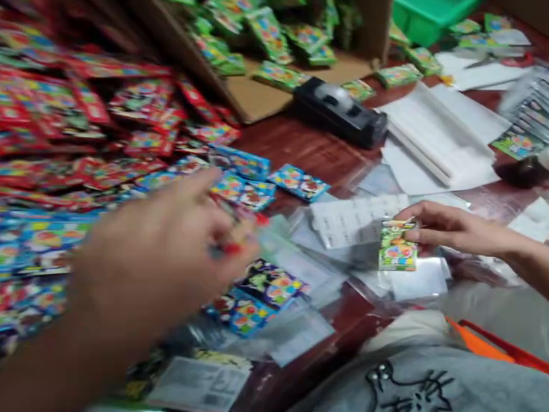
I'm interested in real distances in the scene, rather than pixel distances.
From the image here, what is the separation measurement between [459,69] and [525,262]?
56.1 centimetres

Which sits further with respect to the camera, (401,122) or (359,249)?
(401,122)

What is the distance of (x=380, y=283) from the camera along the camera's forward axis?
0.32 m

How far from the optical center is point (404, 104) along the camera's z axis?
1.386 feet

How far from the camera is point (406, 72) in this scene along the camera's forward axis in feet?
1.40

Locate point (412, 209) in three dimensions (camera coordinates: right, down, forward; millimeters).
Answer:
(154, 4, 258)

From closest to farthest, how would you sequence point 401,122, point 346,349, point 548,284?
point 548,284 → point 346,349 → point 401,122

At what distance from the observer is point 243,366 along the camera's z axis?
0.32 m

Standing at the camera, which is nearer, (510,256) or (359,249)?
(510,256)

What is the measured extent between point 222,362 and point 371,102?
0.56 meters

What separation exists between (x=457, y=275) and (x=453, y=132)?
2.461 feet

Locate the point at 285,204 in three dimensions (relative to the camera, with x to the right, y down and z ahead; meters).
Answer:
(0.015, -0.004, 0.404)

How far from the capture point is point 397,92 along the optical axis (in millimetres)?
441

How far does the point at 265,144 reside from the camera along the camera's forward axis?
0.47 meters

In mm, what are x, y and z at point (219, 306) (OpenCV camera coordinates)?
(-59, 159, 347)

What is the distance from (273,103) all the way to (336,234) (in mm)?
313

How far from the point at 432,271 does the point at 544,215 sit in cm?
69.0

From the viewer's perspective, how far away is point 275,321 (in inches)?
13.63

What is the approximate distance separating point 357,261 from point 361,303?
0.256 ft

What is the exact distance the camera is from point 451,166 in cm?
36.2

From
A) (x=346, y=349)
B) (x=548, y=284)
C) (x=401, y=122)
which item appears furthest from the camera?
(x=401, y=122)

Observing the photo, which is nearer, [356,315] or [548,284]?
[548,284]

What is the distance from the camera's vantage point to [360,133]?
0.38 m
